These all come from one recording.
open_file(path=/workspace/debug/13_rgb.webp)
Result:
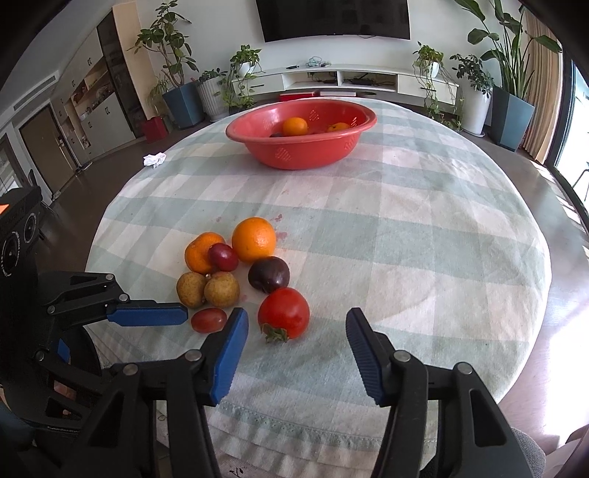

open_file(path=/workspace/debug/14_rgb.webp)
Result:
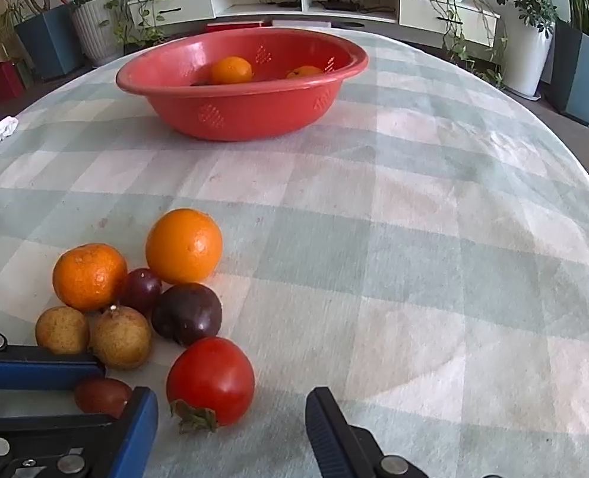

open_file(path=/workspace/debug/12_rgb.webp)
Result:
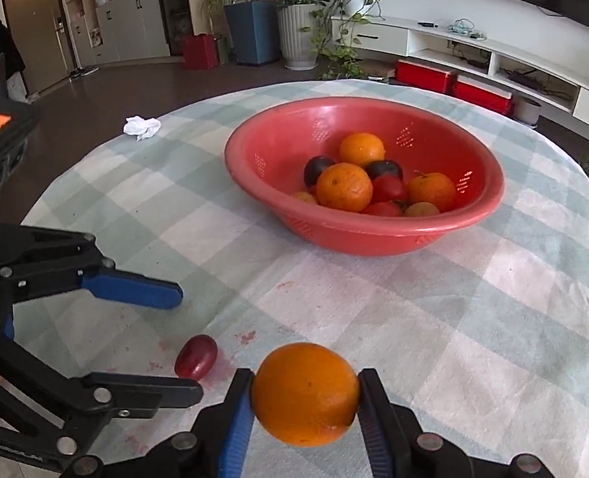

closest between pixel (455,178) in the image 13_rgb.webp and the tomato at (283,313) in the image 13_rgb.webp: tomato at (283,313) in the image 13_rgb.webp
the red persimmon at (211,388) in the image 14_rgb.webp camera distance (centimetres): 11.1
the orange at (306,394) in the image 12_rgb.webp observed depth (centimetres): 9.5
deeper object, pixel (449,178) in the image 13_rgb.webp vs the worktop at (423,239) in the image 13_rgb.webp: pixel (449,178) in the image 13_rgb.webp
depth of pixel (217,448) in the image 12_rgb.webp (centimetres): 7.2
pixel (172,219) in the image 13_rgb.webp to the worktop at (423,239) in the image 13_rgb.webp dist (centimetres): 27.2
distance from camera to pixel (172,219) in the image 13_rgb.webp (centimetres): 24.3
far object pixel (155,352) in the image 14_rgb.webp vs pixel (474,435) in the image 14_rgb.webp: pixel (155,352) in the image 14_rgb.webp
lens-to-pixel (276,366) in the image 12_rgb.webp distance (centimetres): 10.4
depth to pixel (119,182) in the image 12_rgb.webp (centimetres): 32.2
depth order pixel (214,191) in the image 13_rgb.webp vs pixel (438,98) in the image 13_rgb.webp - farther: pixel (438,98) in the image 13_rgb.webp
